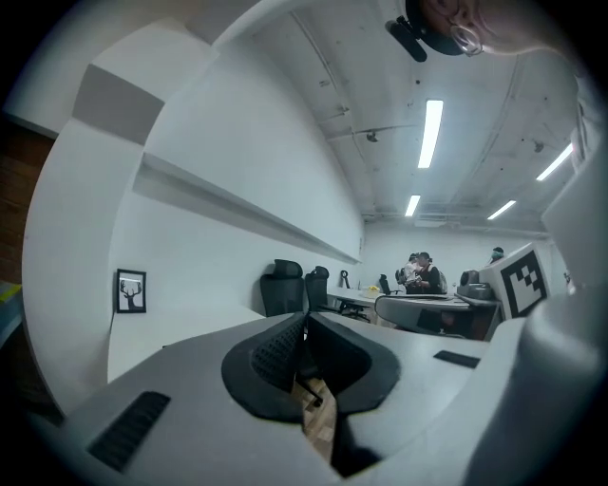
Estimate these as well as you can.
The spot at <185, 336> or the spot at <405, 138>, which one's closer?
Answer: The spot at <185, 336> is nearer the lens.
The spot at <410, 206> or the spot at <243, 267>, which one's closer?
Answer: The spot at <243, 267> is nearer the lens.
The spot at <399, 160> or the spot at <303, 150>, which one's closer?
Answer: The spot at <303, 150> is nearer the lens.
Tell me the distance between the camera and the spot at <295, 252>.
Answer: It's roughly 5.4 ft from the lens.
